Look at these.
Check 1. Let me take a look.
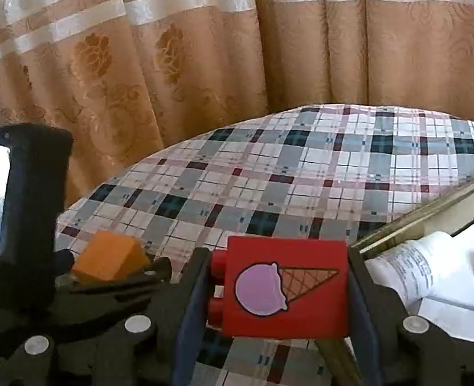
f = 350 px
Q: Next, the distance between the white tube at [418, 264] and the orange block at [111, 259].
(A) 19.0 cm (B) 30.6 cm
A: A
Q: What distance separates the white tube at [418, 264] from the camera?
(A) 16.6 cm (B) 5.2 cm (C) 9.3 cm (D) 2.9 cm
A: A
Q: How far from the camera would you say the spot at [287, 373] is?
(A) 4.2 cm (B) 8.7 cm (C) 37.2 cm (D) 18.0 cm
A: D
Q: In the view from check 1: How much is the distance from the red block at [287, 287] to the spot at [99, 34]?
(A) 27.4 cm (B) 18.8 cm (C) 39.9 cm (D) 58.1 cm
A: D
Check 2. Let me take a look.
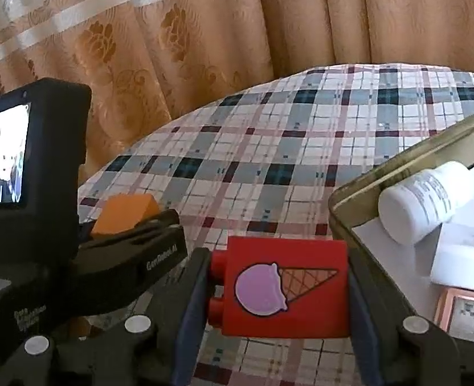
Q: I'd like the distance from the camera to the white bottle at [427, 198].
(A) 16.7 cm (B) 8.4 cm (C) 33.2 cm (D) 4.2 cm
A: A
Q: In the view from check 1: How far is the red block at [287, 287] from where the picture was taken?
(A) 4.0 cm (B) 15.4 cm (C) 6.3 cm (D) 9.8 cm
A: D
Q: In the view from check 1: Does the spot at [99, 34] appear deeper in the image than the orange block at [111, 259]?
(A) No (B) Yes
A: B
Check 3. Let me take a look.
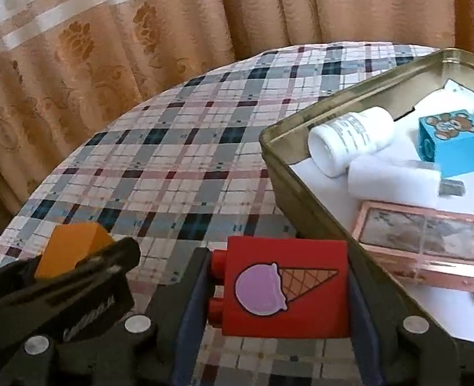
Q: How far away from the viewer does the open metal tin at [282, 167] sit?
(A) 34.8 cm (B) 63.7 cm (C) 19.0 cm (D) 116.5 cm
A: C
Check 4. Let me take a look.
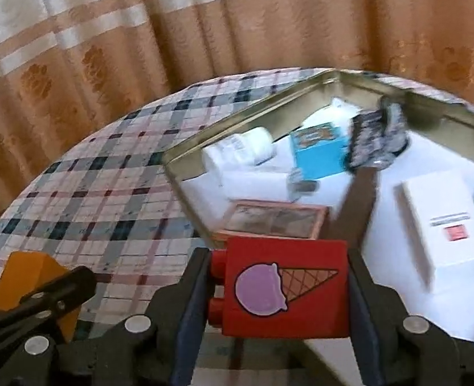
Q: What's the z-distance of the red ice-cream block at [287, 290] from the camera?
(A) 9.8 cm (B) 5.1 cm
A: A
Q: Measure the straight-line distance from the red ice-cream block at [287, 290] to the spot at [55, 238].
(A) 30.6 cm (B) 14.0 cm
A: A
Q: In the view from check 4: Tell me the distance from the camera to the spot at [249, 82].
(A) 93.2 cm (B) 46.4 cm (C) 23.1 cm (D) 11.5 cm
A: B
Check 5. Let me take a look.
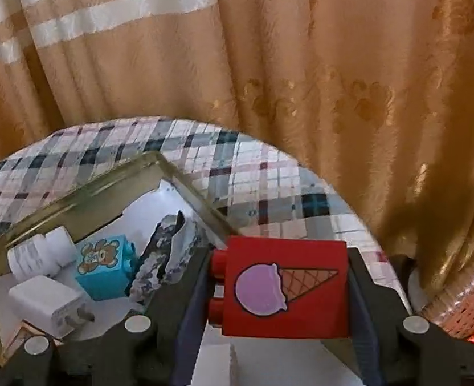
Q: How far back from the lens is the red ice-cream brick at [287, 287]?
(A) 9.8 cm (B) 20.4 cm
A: A
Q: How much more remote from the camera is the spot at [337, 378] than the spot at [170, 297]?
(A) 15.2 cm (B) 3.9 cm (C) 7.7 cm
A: C
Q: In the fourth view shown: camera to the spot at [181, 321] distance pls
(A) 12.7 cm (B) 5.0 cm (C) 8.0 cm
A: C
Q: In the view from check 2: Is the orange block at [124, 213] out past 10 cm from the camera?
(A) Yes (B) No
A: A
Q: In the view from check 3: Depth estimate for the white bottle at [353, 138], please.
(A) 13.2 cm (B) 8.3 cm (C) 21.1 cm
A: C
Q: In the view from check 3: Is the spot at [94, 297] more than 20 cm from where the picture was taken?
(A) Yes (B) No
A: B
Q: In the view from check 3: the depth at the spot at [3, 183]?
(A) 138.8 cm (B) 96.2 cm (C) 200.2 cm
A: B
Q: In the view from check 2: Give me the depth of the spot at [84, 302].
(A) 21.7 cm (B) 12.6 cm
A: B
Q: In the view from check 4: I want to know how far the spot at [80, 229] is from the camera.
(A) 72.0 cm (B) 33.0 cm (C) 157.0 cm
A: B
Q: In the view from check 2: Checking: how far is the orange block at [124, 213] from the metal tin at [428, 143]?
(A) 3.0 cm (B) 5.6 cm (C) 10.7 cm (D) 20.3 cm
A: D
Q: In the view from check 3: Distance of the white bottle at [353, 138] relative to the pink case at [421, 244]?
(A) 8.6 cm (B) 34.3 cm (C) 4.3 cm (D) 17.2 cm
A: A
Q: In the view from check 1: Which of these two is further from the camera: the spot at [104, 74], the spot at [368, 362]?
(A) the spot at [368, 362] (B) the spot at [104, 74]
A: B
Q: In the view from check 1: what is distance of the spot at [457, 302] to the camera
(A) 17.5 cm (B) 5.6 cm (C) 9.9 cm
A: A
